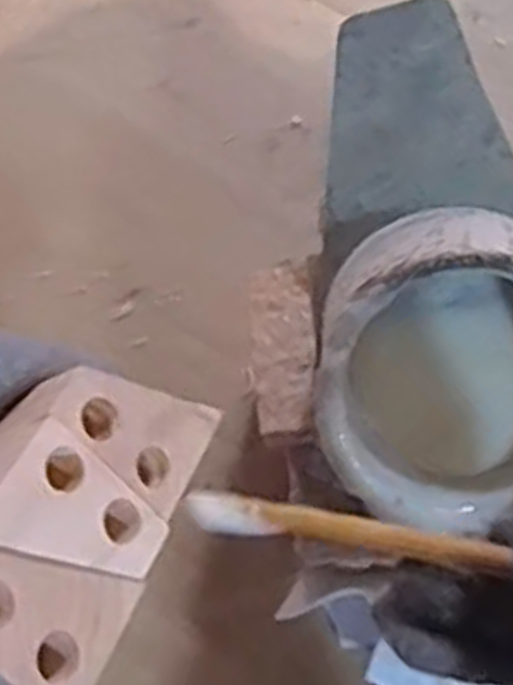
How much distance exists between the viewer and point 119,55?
51.6 cm

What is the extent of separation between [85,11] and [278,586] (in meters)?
0.298

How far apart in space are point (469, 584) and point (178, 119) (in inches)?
14.22

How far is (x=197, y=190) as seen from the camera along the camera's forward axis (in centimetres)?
50.2

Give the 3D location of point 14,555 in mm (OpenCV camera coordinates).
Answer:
(-49, 42, 220)

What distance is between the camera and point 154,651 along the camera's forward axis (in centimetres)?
45.2

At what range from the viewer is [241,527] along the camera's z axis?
0.698 feet

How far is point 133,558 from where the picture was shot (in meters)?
0.239

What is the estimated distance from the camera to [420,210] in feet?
1.046

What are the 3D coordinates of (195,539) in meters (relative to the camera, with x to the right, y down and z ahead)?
(-0.025, 0.081, 0.450)

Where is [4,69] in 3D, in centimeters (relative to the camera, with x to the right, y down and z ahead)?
(-12.8, -13.9, 51.4)

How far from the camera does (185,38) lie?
0.520 m

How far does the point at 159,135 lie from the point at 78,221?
5.9 centimetres

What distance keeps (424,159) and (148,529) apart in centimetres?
14.2

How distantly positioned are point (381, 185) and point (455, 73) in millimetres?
41

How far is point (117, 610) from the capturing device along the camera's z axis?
0.234m

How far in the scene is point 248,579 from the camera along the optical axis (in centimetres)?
45.1
